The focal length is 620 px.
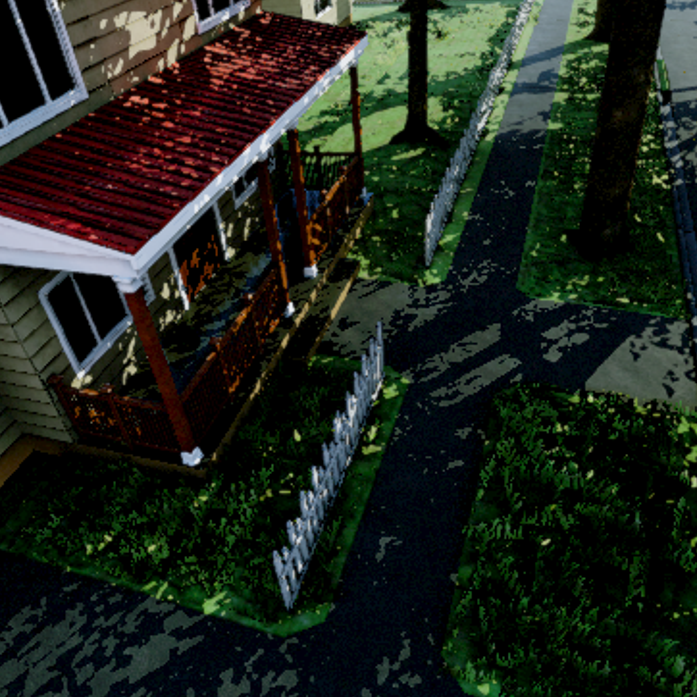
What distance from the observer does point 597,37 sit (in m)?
23.1

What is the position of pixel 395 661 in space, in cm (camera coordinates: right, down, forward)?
(47, 318, 610)

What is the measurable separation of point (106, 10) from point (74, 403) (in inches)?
199

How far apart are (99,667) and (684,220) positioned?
42.3 ft

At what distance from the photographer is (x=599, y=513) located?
7.33 meters

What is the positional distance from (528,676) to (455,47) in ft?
74.8

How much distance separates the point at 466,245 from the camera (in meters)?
12.5

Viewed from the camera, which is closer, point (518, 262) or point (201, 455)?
point (201, 455)

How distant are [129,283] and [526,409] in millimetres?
5515

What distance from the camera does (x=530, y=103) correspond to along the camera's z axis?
18537 mm

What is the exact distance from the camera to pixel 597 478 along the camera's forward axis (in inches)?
305

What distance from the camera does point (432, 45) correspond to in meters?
24.1

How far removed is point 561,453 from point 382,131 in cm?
1201

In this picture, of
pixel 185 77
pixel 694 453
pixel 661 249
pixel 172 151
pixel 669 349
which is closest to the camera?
pixel 172 151

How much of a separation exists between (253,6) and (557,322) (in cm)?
789

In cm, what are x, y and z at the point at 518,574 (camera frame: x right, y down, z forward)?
(188, 253, 681)

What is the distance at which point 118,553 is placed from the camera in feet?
23.6

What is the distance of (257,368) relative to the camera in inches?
360

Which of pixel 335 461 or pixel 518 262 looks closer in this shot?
pixel 335 461

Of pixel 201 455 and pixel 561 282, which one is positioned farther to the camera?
pixel 561 282

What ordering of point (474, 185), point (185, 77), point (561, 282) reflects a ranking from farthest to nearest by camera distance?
point (474, 185) > point (561, 282) > point (185, 77)

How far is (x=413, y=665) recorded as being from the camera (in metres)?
6.06

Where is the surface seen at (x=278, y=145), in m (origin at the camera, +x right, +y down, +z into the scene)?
(-1.52, -4.26, 13.26)
